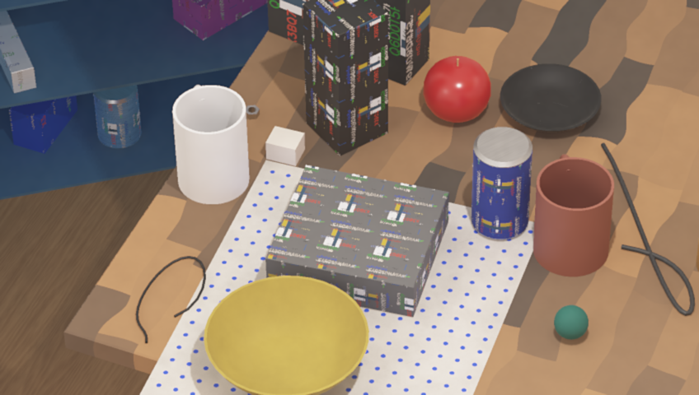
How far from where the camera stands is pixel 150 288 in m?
2.94

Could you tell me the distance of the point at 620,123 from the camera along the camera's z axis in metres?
3.13

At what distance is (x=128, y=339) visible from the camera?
288.2cm

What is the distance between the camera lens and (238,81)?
3189mm

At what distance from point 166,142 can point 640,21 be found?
4.500 ft

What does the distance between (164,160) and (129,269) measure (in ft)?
4.81

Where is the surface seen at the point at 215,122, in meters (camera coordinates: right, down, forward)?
(-0.156, -0.088, 3.053)

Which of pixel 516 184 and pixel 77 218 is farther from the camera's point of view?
pixel 77 218

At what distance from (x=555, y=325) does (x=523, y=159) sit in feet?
0.63

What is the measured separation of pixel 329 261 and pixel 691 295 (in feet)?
1.33

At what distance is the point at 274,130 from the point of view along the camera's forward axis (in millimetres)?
3085

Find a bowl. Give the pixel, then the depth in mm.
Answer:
(551, 97), 3155 mm

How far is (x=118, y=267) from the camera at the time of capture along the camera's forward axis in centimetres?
296.1

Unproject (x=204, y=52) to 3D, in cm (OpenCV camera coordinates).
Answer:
(-23.9, -24.0, 431.1)

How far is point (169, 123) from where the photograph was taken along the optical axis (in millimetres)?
4483

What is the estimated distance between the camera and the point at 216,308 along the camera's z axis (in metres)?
2.85

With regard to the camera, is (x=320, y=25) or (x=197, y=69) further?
(x=197, y=69)
